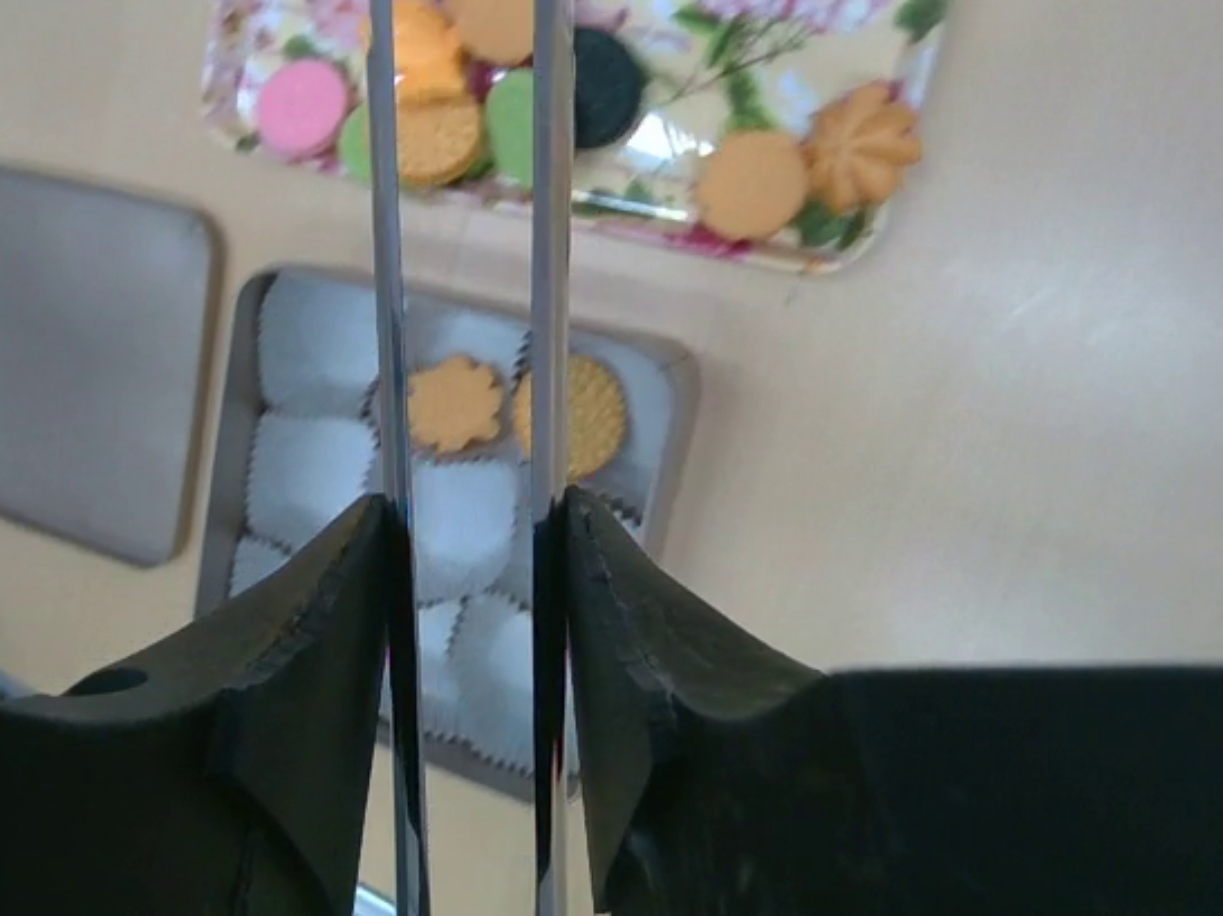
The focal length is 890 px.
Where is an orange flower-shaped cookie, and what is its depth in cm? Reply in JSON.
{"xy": [861, 144], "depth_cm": 30.2}
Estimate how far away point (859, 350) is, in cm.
33.1
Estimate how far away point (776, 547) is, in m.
0.350
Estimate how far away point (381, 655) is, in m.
0.115
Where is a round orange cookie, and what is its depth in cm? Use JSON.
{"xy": [440, 131], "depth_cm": 35.1}
